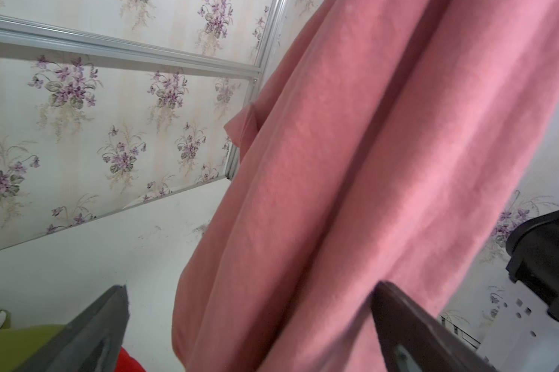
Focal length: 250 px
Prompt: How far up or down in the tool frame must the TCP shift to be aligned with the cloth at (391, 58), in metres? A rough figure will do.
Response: Shift 0.08 m up.

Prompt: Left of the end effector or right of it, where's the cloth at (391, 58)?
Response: For the cloth at (391, 58), it's right.

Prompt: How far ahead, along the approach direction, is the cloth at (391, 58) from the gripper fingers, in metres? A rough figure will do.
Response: 0.02 m in the pointing direction.

